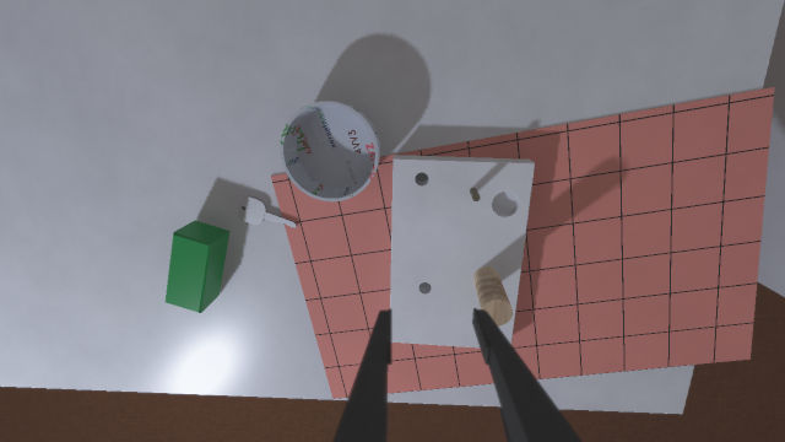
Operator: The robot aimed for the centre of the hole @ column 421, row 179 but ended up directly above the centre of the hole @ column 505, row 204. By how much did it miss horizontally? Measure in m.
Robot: 0.067 m
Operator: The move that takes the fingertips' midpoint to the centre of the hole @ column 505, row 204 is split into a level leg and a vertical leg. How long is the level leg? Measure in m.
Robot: 0.066 m
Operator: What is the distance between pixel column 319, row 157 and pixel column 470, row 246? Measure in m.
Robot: 0.140 m
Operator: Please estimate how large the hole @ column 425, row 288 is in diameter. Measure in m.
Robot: 0.011 m
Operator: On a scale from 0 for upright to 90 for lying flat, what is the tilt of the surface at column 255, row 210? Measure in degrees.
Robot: 90°
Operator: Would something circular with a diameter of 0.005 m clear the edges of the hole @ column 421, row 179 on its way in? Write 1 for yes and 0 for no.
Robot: 1
